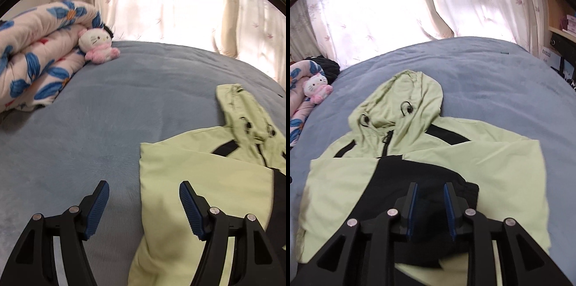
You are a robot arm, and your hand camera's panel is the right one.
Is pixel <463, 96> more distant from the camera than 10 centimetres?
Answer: Yes
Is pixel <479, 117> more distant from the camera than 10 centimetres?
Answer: Yes
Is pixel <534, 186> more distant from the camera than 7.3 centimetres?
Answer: Yes
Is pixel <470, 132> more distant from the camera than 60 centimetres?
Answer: No
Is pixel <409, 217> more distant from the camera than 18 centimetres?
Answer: No
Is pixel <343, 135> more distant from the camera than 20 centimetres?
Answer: Yes
